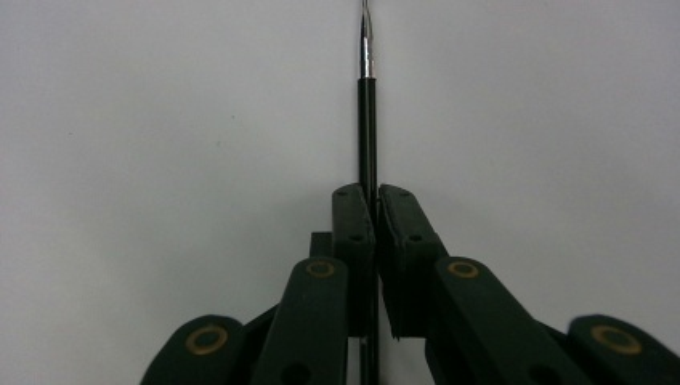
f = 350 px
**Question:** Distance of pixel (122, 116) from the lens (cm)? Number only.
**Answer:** 11.4

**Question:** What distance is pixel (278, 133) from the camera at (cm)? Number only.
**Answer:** 11.5

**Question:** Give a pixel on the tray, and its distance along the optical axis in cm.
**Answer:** Not in view

